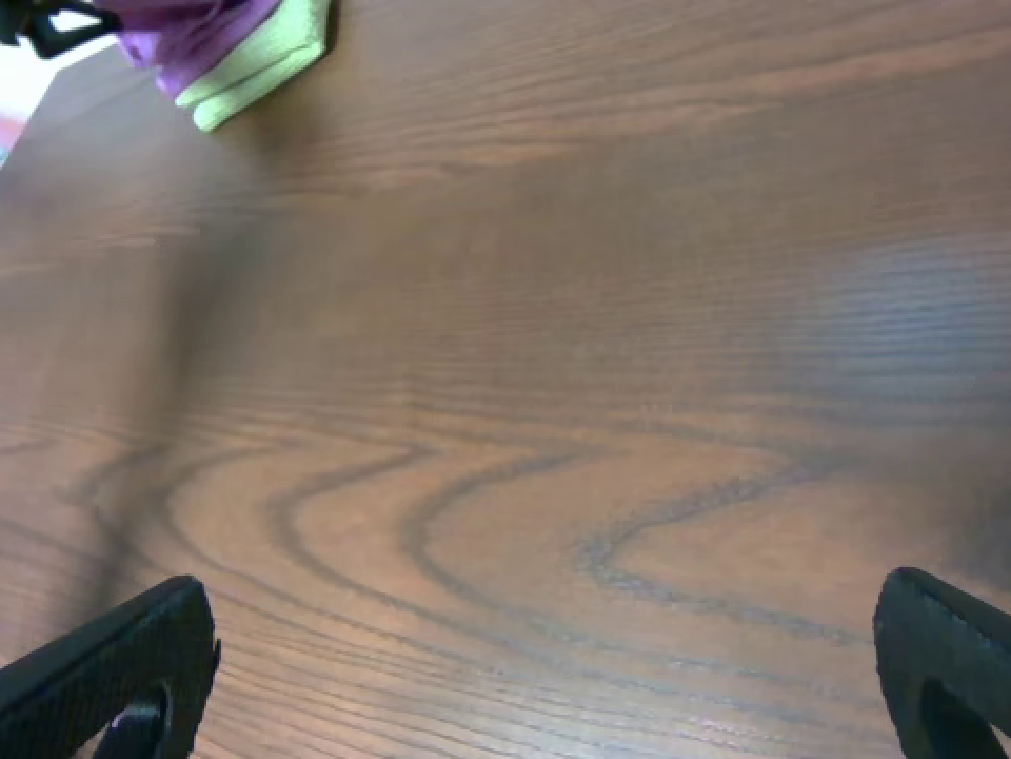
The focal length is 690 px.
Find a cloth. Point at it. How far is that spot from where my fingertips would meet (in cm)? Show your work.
Where the fingertips would meet: pixel (529, 628), depth ≈ 9.5 cm
Cloth: pixel (281, 49), depth ≈ 56.6 cm
Forward = object depth - fingertip depth = 56.6 - 9.5 = 47.1 cm
Right of the fingertips ≈ -20.8 cm
Down from the fingertips ≈ -30.7 cm
Distance = √(forward² + right² + down²) = √(47.1² + (-20.8)² + (-30.7)²) = 59.9 cm
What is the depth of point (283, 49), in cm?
56.6
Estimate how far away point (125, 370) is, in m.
0.522
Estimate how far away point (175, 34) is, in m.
0.583
